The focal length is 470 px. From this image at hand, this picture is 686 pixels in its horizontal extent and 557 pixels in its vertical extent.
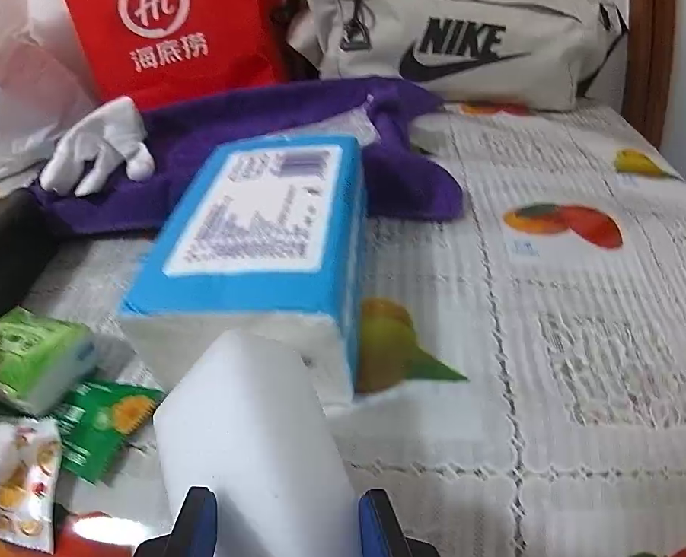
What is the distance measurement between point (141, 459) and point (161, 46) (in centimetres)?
48.0

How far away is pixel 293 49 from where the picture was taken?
1.770 feet

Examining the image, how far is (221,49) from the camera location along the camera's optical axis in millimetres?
481

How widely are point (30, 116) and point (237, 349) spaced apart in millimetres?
541

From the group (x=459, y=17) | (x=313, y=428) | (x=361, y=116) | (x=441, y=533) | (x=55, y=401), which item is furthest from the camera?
(x=459, y=17)

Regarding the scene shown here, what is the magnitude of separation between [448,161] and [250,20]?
0.278m

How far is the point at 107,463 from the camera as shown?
0.168 metres

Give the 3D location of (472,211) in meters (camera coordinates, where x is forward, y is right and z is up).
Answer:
(0.309, 0.087, 0.048)

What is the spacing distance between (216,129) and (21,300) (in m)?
0.266

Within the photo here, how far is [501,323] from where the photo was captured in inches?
8.91

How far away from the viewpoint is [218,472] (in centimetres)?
10.8

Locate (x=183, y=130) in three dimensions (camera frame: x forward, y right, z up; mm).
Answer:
(475, -166, 168)

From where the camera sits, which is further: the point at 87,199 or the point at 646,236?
the point at 87,199

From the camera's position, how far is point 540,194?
32.4 centimetres

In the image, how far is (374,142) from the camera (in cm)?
32.2

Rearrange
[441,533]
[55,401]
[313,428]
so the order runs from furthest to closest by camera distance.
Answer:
1. [55,401]
2. [441,533]
3. [313,428]

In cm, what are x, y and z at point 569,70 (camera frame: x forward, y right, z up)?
(45.3, 25.8, 24.8)

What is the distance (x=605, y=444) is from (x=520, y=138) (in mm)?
321

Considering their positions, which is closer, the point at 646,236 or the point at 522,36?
the point at 646,236

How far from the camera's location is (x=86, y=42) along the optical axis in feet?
1.543

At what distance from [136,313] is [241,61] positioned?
1.373 feet

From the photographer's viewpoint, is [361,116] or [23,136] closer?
[361,116]

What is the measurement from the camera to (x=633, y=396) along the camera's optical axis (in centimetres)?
18.5
